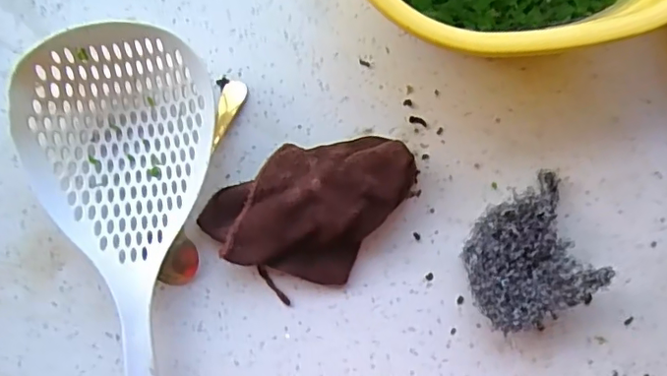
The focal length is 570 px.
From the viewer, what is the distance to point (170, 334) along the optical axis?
0.417 m

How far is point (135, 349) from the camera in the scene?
15.28 inches

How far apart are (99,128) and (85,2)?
102 millimetres

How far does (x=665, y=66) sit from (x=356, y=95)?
24.2cm

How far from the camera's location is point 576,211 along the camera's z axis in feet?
1.415

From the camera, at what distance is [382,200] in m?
0.392

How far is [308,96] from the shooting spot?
1.432ft

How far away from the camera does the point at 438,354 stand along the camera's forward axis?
0.417 m

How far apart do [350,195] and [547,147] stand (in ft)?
0.540

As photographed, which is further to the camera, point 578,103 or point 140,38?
point 578,103

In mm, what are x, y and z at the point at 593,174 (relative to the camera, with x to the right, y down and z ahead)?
(199, -10, 436)

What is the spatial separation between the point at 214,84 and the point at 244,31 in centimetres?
4.8

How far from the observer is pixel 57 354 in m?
0.419

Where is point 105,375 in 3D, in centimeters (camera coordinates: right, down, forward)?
(-16.6, 13.6, 41.5)

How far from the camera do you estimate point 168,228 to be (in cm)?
40.6

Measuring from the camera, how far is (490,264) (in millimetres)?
388

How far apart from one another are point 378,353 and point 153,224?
18.7cm

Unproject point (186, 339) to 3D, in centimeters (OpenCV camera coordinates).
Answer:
(-10.8, 11.0, 41.6)

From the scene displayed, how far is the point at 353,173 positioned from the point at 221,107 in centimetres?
12.0
